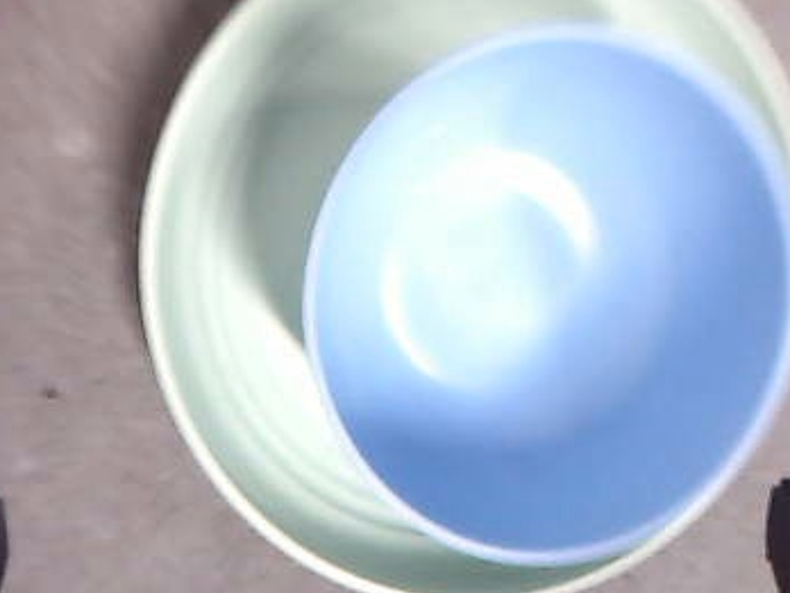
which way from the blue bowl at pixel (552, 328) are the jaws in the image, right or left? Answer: left
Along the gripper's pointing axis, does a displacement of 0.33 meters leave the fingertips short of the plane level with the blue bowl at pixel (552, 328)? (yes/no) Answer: no
